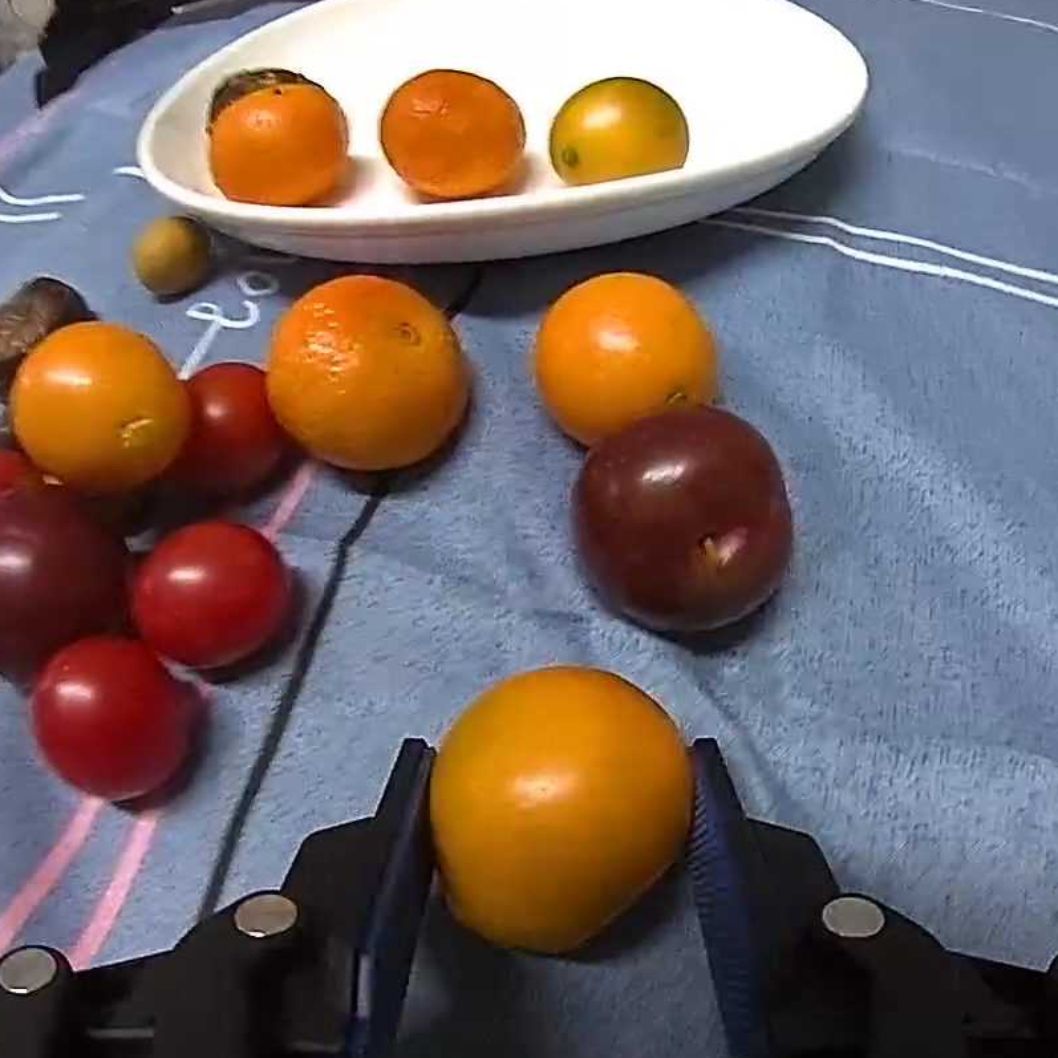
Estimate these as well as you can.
(1) Which way should the gripper drift, right or left, to bump into the white plate at pixel <759, 75>?
Solution: Right
(2) If the photo were flipped horizontally, which side would the white plate at pixel <759, 75> be on, left or right?
Solution: Left
(3) If the wrist turned the camera away from the yellow-green fruit at pixel <170, 254>, would it be turning left or right?
Solution: Right
(4) Held up as a printed transparency and seen from its printed side, which side of the dark brown fruit at pixel <679, 506> would the yellow-green fruit at pixel <170, 254> be on, right or left?
Solution: Left
(5) After rotating this photo by 360 degrees, is the red tomato at pixel <214, 583> to the right or left of the dark brown fruit at pixel <679, 506>?
Solution: Left
